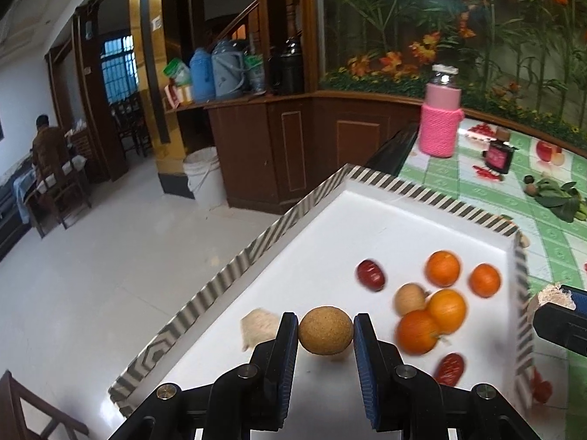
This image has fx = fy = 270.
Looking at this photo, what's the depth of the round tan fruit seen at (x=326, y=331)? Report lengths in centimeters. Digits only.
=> 11.4
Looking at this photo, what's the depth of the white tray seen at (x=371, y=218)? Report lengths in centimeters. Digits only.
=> 29.0
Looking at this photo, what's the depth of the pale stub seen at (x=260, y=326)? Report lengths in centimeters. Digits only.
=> 16.7
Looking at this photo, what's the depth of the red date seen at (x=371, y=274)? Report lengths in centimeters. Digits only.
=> 21.1
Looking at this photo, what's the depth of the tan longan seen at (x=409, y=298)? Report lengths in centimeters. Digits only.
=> 18.5
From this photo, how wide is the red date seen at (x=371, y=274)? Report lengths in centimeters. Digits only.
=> 2.8
